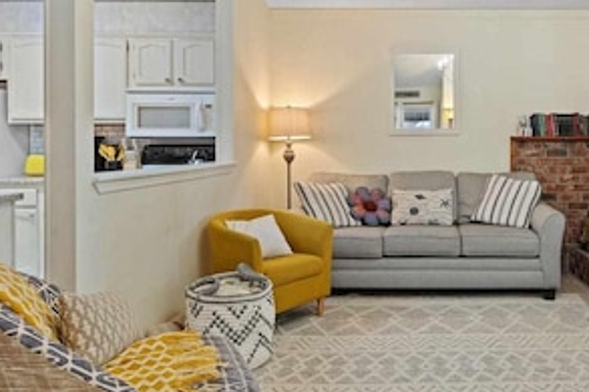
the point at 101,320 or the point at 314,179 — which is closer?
the point at 101,320

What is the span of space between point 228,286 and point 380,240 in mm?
1449

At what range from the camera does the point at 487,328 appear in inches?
143

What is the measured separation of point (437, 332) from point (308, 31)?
332 cm

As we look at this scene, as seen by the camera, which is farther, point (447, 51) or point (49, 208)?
point (447, 51)

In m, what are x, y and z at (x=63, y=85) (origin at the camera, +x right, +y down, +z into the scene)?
(-1.05, -0.54, 2.92)

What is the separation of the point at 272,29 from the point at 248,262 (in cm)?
281

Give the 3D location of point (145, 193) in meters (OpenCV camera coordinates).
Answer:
(-0.83, -0.03, 3.63)

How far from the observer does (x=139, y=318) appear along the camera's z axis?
12.0ft

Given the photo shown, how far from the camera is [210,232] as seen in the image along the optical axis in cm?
415

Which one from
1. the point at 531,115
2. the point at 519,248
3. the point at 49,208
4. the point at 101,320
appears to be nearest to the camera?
the point at 101,320

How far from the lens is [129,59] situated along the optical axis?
18.0ft

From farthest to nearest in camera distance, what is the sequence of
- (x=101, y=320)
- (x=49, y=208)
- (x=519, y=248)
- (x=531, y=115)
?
1. (x=531, y=115)
2. (x=519, y=248)
3. (x=49, y=208)
4. (x=101, y=320)

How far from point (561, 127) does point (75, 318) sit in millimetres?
4389

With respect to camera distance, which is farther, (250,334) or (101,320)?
(250,334)

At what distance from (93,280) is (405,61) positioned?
11.6 feet

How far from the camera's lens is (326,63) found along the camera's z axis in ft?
18.4

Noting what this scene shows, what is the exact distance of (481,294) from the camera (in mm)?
4380

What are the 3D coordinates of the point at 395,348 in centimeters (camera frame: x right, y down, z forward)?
(62, 91, 344)

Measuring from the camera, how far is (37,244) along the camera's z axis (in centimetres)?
484

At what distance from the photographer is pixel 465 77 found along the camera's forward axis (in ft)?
17.4

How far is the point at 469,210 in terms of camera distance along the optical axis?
4944mm

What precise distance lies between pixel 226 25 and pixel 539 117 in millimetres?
2982
